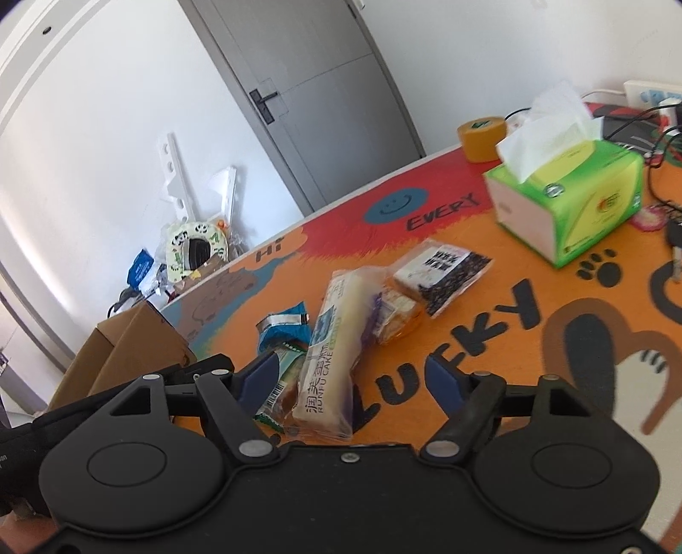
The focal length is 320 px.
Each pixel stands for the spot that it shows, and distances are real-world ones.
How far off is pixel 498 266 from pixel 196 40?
1.992 meters

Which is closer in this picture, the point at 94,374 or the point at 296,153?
the point at 94,374

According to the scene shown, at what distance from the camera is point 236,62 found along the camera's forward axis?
4.624ft

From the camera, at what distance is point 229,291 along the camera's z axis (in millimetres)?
465

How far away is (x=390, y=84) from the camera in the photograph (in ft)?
5.366

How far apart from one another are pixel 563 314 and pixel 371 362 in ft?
0.485

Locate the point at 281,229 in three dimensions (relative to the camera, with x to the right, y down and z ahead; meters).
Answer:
(-0.443, -0.333, 1.977)

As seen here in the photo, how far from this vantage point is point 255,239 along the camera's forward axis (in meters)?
1.974

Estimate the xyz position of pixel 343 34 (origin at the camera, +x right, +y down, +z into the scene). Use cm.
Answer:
(-4.3, -142.8, 143.7)

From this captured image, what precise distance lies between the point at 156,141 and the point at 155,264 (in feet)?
2.694

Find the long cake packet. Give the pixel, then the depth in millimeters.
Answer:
(337, 350), 204 millimeters

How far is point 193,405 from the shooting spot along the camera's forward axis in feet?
0.271

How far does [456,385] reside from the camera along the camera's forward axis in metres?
0.097

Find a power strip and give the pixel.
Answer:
[652, 92]

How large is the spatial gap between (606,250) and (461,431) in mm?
240

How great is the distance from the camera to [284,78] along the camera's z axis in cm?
152.1

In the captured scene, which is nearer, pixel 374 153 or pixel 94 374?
pixel 94 374

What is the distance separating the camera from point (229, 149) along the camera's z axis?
166.3 centimetres

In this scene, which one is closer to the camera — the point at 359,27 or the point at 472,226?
the point at 472,226
